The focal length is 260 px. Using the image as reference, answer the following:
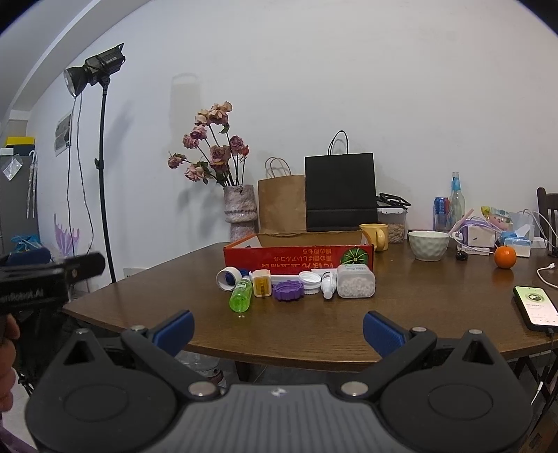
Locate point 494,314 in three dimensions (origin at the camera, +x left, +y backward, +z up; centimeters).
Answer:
(-32.2, -28.3, -9.5)

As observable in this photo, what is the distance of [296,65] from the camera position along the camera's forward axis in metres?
0.923

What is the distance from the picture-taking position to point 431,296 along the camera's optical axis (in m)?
0.388

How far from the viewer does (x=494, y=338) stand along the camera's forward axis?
0.748 feet

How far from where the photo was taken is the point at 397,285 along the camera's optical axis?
0.457 meters

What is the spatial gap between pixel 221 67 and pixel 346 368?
1330 mm

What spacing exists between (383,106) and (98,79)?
131.5 cm

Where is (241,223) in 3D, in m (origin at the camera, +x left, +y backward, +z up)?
(0.153, -1.024, 0.111)

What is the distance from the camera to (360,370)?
248mm

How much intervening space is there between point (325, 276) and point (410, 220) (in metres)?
0.655

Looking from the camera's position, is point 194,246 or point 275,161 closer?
point 275,161

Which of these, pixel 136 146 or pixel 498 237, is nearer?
pixel 498 237

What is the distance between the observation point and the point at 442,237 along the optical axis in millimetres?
565

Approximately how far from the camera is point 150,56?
1109 mm

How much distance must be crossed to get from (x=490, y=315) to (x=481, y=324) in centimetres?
4.0

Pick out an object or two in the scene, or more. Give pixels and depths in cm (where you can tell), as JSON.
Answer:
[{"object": "brown bag", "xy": [281, 204], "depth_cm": 100.9}, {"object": "bowl", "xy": [428, 244], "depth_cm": 58.0}, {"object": "black bag", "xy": [341, 193], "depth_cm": 88.8}, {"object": "white lid", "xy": [310, 280], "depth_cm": 46.1}, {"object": "yellow mug", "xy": [376, 236]}, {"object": "purple lid", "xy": [287, 291], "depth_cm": 43.5}]

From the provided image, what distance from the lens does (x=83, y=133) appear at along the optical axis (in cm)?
138.5

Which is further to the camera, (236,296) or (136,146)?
(136,146)
